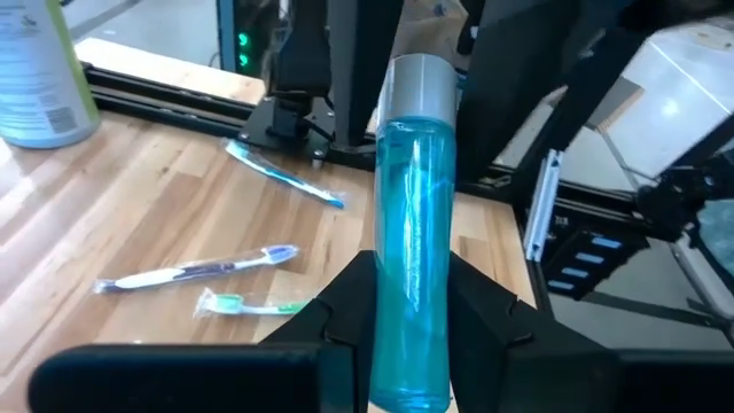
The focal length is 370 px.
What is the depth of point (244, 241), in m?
0.435
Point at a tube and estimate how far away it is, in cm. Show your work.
Position in the image: (413, 231)
Edges: (376, 232), (450, 234)
Apparent span = √((450 − 376)² + (234 − 232)²) = 74 px
Physical span ≈ 1.8 cm
Distance = focal length × physical span ÷ apparent span = 370 × 1.8 ÷ 74 = 9.0 cm
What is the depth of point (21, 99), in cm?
41.5
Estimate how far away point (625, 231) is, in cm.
60.0
